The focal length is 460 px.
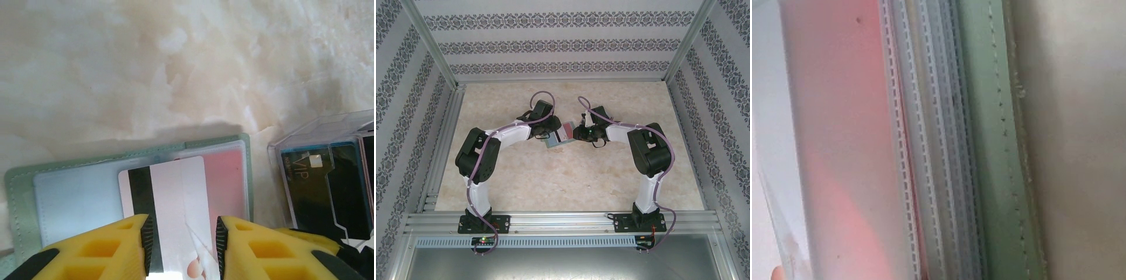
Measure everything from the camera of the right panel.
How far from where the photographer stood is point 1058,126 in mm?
92

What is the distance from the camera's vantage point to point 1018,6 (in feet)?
0.318

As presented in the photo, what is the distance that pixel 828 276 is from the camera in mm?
107

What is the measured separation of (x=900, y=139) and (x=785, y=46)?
0.043 m

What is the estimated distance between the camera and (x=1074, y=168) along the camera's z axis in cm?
9.0

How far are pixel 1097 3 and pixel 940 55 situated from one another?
0.032 meters

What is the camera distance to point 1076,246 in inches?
3.52

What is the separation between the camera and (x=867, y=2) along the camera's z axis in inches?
3.73

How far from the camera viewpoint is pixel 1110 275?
3.37 inches

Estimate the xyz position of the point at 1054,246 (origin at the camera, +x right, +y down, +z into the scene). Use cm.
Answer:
(2.3, 2.2, 9.2)

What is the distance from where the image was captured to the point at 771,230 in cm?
12.2

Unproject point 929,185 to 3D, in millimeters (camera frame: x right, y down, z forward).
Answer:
(-2, 9, 90)

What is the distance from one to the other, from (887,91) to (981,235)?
3.5cm

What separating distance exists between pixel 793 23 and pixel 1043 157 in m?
0.066

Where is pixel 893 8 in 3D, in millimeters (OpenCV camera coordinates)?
(-9, -26, 92)

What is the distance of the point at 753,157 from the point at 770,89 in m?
0.020

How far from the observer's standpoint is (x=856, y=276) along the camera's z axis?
0.101 m
